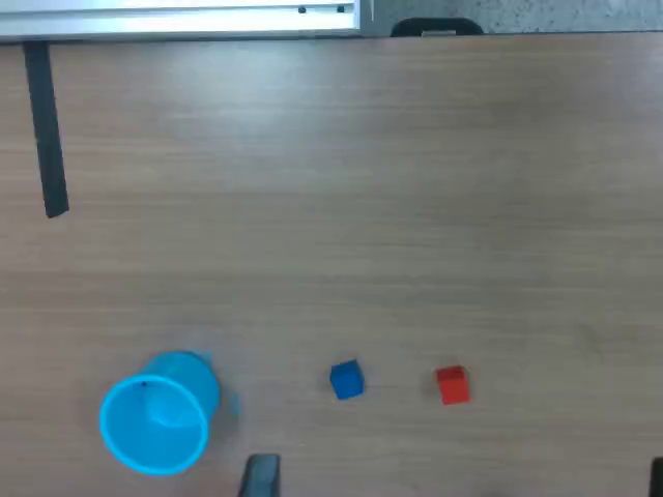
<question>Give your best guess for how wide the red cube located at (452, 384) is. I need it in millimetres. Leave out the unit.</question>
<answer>26</answer>
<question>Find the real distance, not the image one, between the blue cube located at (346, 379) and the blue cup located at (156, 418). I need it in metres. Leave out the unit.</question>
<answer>0.202</answer>
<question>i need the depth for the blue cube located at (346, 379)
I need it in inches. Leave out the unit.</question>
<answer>23.5</answer>
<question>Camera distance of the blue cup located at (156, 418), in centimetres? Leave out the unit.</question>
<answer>64.3</answer>
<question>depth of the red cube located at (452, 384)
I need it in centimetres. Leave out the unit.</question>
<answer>58.8</answer>
